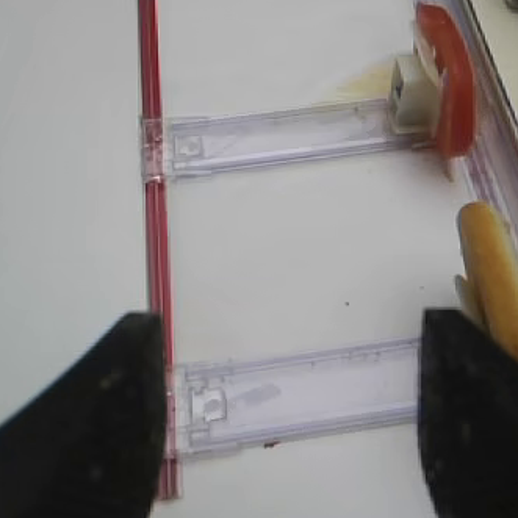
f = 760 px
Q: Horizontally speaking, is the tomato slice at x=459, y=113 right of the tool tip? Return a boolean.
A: True
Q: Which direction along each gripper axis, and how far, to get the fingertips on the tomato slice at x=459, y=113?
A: Right 8.2 centimeters, down 2.9 centimeters, forward 24.4 centimeters
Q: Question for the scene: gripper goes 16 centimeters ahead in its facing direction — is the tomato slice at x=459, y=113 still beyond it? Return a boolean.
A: True
